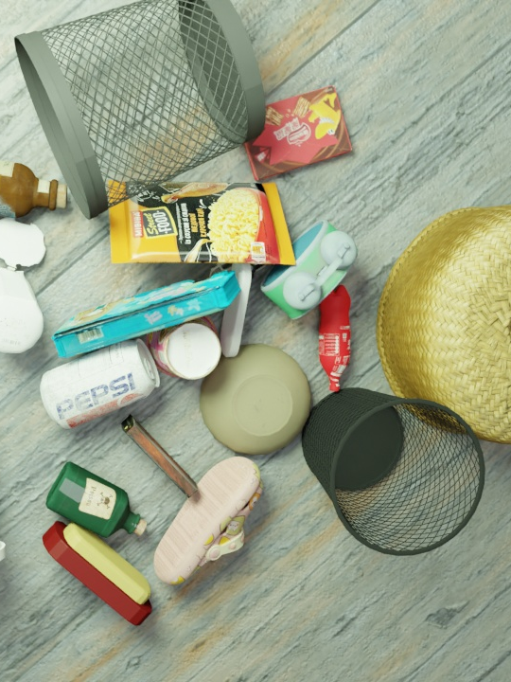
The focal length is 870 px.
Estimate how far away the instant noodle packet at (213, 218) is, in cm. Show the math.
Edges: (109, 223), (286, 223)
True span across the line of sight: about 22.0 cm
Span in the image = 286 - 109 = 177 px
Distance = focal length * true span / span in the image = 870 * 22.0 / 177 = 108.1 cm
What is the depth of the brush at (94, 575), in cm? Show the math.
Edges: (50, 527), (151, 611)
True span across the line of sight: about 17.2 cm
Span in the image = sqrt((151 - 50)^2 + (611 - 527)^2) = 131 px
Distance = focal length * true span / span in the image = 870 * 17.2 / 131 = 114.2 cm
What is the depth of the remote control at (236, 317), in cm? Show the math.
Edges: (244, 264), (227, 358)
True span across the line of sight: about 12.2 cm
Span in the image = sqrt((244 - 227)^2 + (358 - 264)^2) = 96 px
Distance = focal length * true span / span in the image = 870 * 12.2 / 96 = 110.6 cm
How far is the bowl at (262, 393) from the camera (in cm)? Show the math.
Edges: (199, 399), (311, 399)
True span across the line of sight: about 14.9 cm
Span in the image = 311 - 199 = 112 px
Distance = focal length * true span / span in the image = 870 * 14.9 / 112 = 115.7 cm
